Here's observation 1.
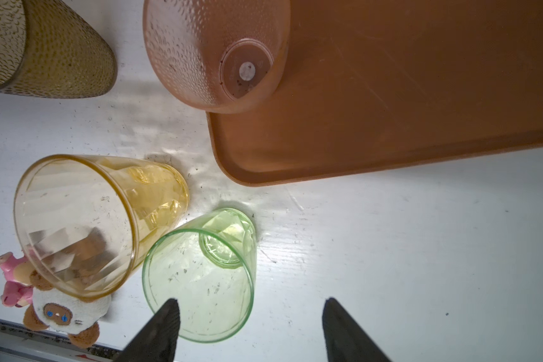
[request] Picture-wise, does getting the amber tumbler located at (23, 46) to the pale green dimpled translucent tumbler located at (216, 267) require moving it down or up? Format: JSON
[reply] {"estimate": "down"}
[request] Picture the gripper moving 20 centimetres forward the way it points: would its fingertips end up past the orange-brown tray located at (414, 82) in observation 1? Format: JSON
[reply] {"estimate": true}
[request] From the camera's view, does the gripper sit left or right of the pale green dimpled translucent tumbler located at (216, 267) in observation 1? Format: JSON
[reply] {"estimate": "right"}
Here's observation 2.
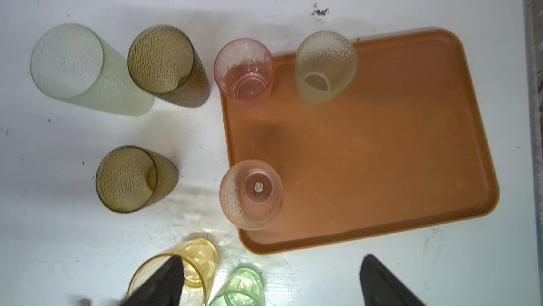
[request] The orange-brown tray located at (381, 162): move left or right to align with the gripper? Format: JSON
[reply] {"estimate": "left"}
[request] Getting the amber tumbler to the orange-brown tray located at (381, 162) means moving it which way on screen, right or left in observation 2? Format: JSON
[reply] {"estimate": "right"}
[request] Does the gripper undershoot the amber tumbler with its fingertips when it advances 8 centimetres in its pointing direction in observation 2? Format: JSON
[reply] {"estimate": true}
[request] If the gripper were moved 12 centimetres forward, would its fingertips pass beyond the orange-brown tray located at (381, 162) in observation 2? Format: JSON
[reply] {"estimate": false}
